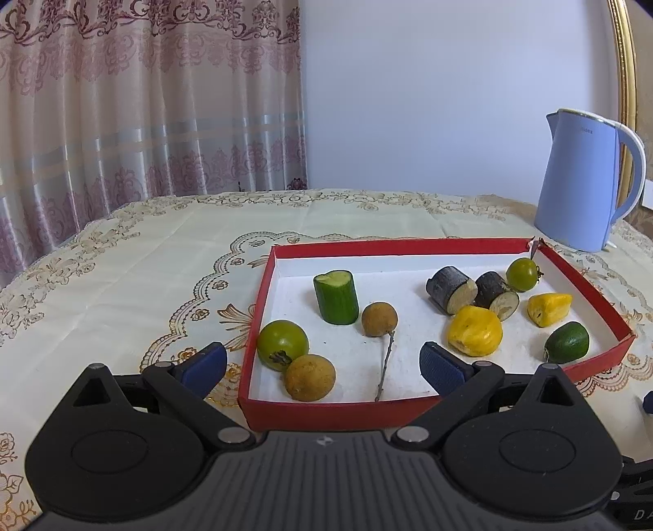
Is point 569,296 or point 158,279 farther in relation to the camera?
point 158,279

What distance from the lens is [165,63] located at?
2.271ft

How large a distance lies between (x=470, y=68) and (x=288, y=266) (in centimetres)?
105.3

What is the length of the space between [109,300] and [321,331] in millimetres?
241

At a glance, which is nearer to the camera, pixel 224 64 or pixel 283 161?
pixel 224 64

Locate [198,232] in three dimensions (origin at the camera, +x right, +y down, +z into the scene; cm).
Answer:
(-19.4, -6.0, 43.9)

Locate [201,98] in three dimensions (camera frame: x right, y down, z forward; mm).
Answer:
(-389, -547, 799)

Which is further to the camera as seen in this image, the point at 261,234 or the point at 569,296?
the point at 261,234

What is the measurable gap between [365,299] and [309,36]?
1266 millimetres

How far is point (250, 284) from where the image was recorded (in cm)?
30.8

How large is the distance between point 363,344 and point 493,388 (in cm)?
15.2

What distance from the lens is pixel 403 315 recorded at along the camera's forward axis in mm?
254

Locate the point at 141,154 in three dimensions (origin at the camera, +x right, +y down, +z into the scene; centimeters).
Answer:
(-51.5, -32.8, 70.3)

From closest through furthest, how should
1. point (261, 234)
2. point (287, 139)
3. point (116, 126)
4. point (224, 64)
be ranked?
point (261, 234), point (116, 126), point (224, 64), point (287, 139)

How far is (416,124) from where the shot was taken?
3.412 ft

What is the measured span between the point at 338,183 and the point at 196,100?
0.706 meters

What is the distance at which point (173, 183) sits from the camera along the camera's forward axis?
2.890 ft

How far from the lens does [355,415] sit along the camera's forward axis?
0.147m

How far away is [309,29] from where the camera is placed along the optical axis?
1.000 metres

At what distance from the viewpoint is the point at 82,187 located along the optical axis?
0.598 meters

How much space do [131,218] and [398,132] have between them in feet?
3.243

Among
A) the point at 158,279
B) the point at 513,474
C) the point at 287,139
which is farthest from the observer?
the point at 287,139

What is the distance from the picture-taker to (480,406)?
0.236ft
